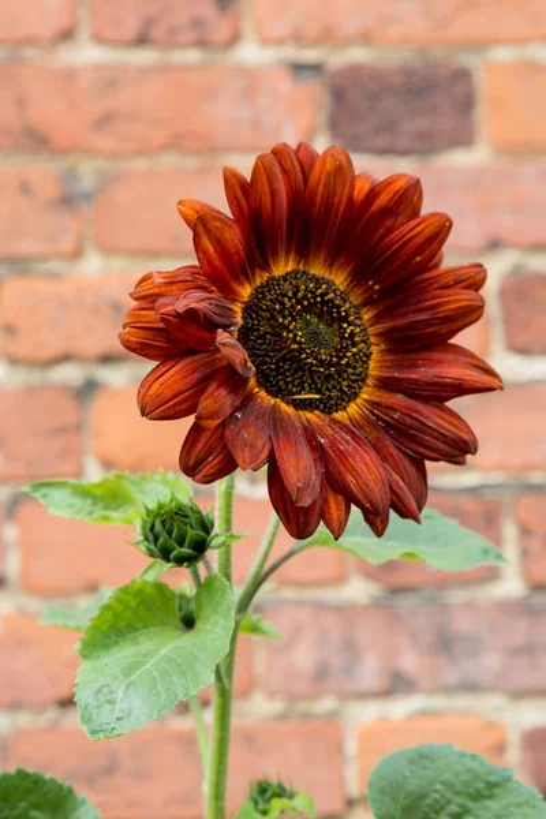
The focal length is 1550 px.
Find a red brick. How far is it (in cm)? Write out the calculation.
Position in the image: (429, 733)
Opposite edges: (359, 743), (505, 732)
Size in the image = sqrt((505 - 359)^2 + (743 - 732)^2) = 146 px
Actual size ≈ 9.3 cm
Depth = focal length * actual size / size in the image = 1550 * 9.3 / 146 = 98.7 cm
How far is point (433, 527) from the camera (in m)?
0.652
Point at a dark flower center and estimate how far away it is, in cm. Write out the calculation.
Position in the image: (306, 341)
Opposite edges: (268, 279), (346, 406)
Size in the image = sqrt((346 - 268)^2 + (406 - 279)^2) = 149 px
Actual size ≈ 5.7 cm
Depth = focal length * actual size / size in the image = 1550 * 5.7 / 149 = 59.3 cm
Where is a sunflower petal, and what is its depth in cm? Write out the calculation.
Position in the image: (434, 373)
Opposite edges: (370, 370), (500, 377)
Size in the image = sqrt((500 - 370)^2 + (377 - 370)^2) = 130 px
Actual size ≈ 4.8 cm
Depth = focal length * actual size / size in the image = 1550 * 4.8 / 130 = 57.2 cm
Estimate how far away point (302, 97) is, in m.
1.005
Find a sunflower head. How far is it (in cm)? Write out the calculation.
Position in the image: (314, 340)
Opposite edges: (260, 157), (374, 531)
Size in the image = sqrt((374 - 260)^2 + (531 - 157)^2) = 391 px
Actual size ≈ 14.3 cm
Depth = focal length * actual size / size in the image = 1550 * 14.3 / 391 = 56.7 cm
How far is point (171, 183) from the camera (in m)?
0.997
